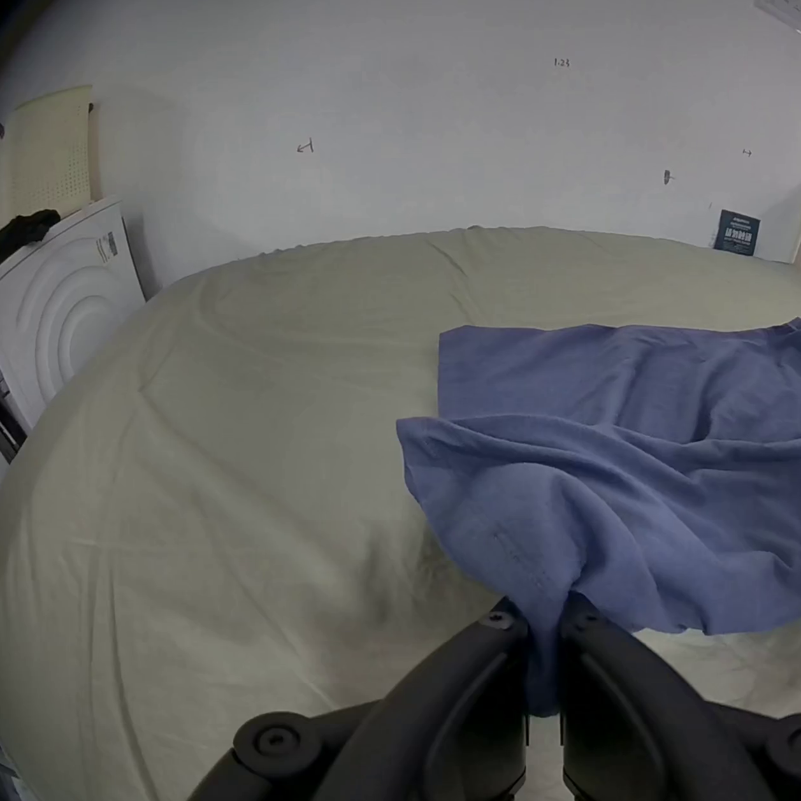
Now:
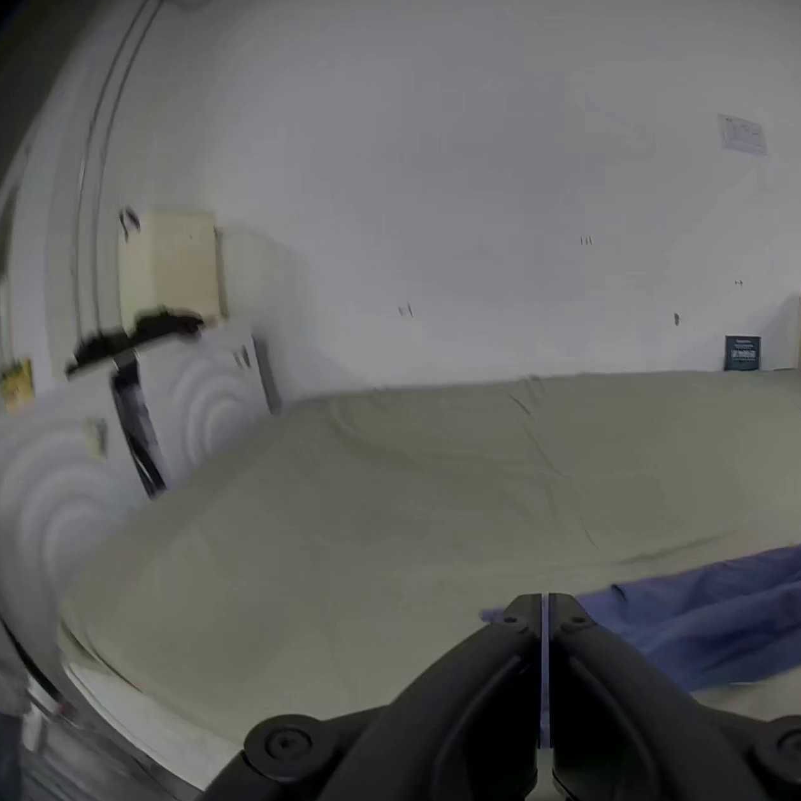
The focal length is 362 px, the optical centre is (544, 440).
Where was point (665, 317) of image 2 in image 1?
[653, 176]
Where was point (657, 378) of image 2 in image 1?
[640, 244]
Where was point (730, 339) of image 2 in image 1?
[726, 215]
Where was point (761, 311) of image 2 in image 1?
[766, 193]
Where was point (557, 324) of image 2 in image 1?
[511, 163]
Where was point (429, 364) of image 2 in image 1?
[335, 216]
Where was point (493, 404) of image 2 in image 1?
[411, 260]
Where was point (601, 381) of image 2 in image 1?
[567, 238]
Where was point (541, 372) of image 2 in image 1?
[483, 224]
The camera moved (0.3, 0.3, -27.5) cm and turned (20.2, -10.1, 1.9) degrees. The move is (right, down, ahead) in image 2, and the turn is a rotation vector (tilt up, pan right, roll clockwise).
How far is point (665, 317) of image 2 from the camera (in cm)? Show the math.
Match in image 1: (653, 176)
Lens distortion: too large to triangulate
Depth by eye ≈ 123.8 cm
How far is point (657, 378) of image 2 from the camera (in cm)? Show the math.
Match in image 1: (640, 244)
Lens distortion: too large to triangulate
Depth by eye ≈ 111.7 cm
